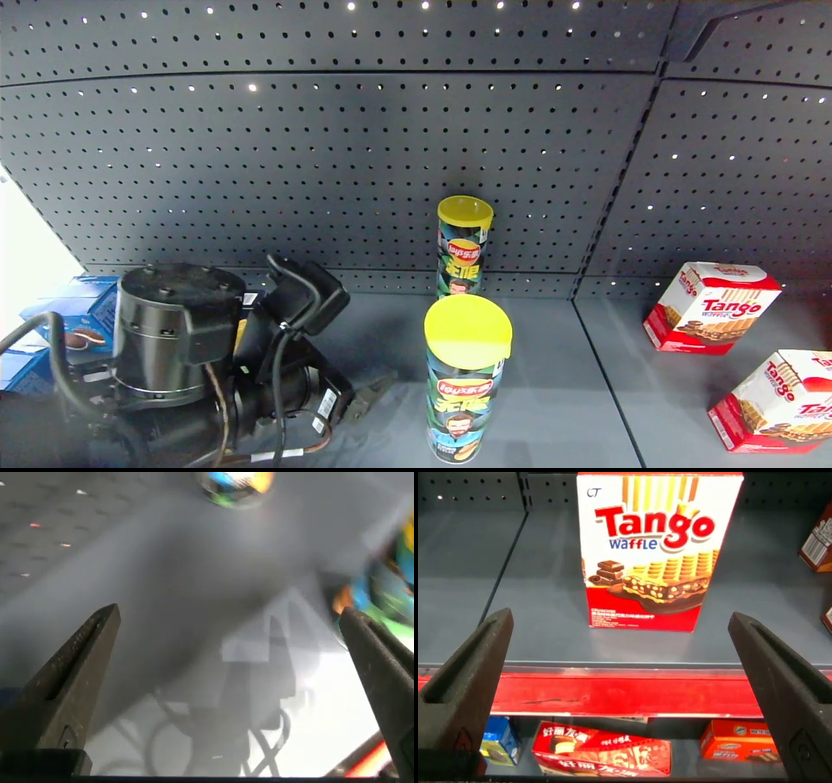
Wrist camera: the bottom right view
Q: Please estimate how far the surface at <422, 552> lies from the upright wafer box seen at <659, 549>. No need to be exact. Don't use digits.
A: Three hundred ten millimetres.
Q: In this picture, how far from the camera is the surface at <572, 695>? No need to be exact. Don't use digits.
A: Two hundred thirty-one millimetres.
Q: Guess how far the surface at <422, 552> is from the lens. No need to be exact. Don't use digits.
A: Three hundred thirty-two millimetres.
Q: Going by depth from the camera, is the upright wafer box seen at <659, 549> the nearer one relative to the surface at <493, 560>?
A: Yes.
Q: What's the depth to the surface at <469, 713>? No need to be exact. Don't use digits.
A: Seventy-six millimetres.
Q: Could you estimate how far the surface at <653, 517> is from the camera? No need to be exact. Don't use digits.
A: One hundred eighty-two millimetres.
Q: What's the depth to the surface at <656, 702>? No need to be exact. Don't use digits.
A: Two hundred thirty-five millimetres.
